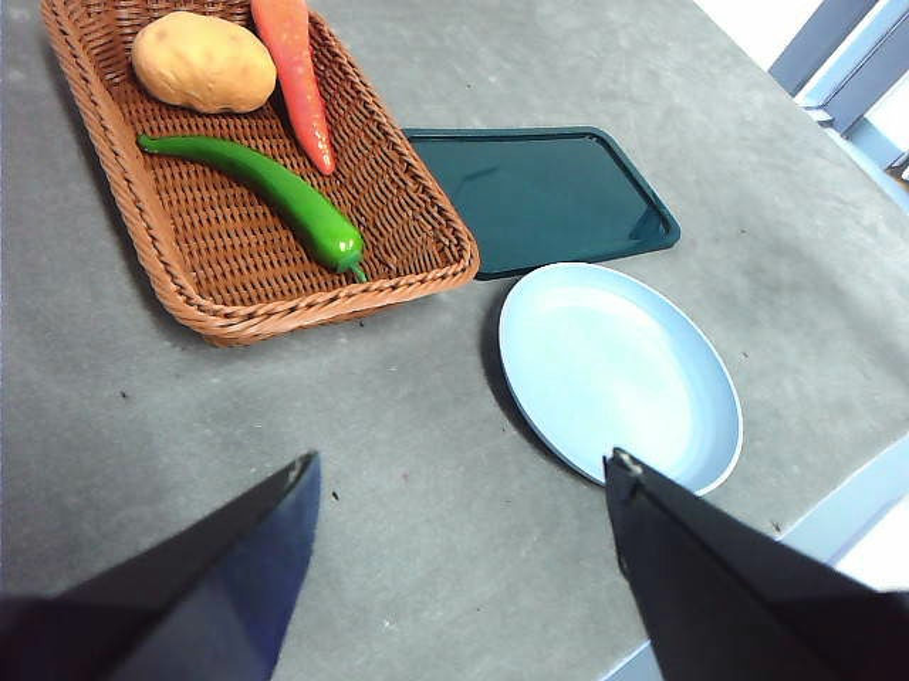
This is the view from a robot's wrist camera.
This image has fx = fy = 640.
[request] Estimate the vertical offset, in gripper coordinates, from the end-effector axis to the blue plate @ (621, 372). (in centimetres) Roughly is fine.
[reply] The up/down move of the end effector in its own frame that lines it up with the blue plate @ (621, 372) is 12 centimetres down.
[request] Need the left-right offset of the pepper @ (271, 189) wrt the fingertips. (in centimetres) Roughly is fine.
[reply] The left/right gap between the gripper fingers and the pepper @ (271, 189) measures 12 centimetres left.
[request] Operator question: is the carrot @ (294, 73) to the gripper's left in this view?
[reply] Yes
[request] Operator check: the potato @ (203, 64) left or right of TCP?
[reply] The potato @ (203, 64) is positioned to the gripper's left.
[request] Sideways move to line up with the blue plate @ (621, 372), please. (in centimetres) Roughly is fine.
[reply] The off-center distance of the blue plate @ (621, 372) from the gripper centerline is 12 centimetres right.
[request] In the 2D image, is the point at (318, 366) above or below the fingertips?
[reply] In the 2D image, the point at (318, 366) is above the fingertips.
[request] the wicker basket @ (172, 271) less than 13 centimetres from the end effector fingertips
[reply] No
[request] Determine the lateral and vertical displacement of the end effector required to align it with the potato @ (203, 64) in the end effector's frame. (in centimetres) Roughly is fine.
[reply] Aligning the claw with the potato @ (203, 64) in gripper coordinates takes 17 centimetres left and 9 centimetres up.
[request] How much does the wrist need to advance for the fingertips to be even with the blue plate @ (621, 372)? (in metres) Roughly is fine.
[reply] For the fingertips to be even with the blue plate @ (621, 372), the arm must advance 0.34 metres.
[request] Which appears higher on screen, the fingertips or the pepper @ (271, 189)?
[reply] In the photo, the pepper @ (271, 189) appears higher than the fingertips.
